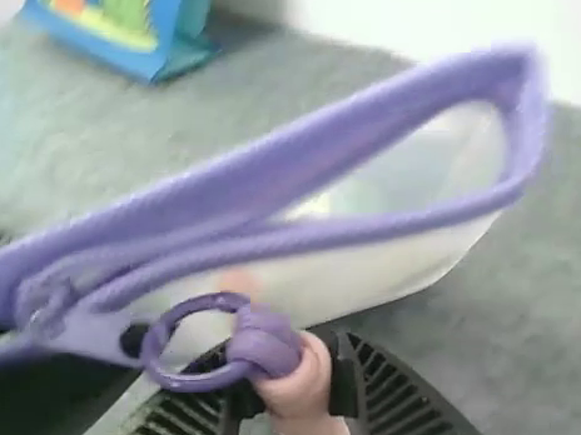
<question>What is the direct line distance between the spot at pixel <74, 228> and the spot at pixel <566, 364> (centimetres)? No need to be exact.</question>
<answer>about 24 centimetres</answer>
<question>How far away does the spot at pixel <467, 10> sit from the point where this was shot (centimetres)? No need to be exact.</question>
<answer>about 44 centimetres</answer>
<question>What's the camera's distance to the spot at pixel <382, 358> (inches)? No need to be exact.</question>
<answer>about 4 inches</answer>
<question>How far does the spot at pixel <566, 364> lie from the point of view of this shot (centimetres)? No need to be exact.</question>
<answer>about 26 centimetres</answer>
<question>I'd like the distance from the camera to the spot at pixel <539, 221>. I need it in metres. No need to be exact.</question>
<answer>about 0.33 metres</answer>
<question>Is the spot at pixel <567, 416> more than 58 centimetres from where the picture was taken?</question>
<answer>nope</answer>
